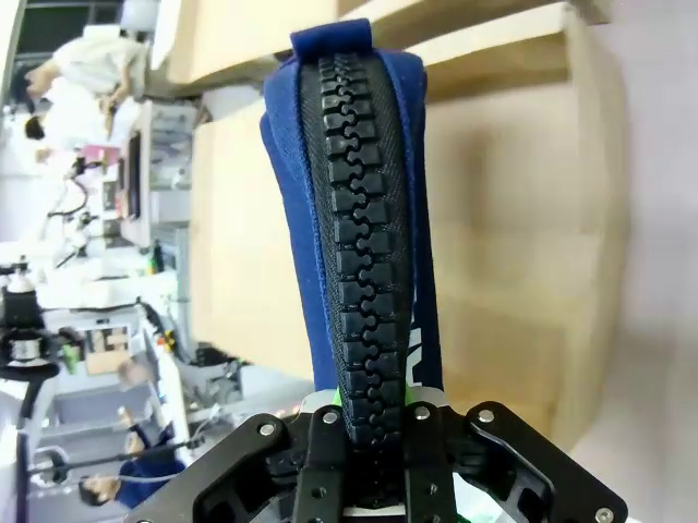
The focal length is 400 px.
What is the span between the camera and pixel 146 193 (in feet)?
4.592

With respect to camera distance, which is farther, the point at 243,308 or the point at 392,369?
the point at 243,308

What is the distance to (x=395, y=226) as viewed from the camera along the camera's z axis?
9.0 cm

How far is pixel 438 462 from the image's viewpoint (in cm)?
8.9

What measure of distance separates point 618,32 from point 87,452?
5.169 m

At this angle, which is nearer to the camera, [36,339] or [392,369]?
[392,369]

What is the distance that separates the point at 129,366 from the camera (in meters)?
2.259

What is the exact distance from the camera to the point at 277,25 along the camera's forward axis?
29.3 cm

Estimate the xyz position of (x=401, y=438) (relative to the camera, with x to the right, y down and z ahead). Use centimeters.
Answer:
(1.4, 4.5, 10.0)

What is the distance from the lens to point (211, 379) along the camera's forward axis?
1859 millimetres

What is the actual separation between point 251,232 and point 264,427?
0.259 metres

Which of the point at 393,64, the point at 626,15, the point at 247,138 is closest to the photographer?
the point at 393,64

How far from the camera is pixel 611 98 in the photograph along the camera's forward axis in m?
0.157

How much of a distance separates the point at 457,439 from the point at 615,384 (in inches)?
7.08

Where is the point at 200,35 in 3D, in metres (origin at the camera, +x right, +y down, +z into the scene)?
(-0.154, -0.243, 0.345)

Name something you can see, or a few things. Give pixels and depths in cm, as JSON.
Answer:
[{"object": "navy pouch", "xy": [360, 218], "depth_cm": 8.9}]

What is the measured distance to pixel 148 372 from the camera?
2.208 meters

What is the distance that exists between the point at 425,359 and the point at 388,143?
7.8cm
